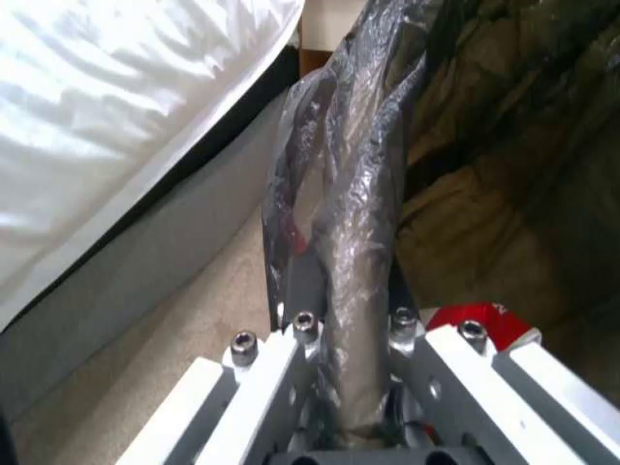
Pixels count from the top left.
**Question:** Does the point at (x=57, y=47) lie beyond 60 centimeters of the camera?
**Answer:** nope

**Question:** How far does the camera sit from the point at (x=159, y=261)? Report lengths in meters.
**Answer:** Close to 0.668 meters.

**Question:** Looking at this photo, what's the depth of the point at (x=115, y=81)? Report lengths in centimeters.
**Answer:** Its depth is about 45.4 centimeters.

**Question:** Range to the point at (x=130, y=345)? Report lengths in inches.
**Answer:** The camera is 24.9 inches from the point at (x=130, y=345).

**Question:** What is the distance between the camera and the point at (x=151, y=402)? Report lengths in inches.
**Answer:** I'd estimate 21.9 inches.

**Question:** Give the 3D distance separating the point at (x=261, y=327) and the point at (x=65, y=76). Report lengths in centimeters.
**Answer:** Close to 46.0 centimeters.

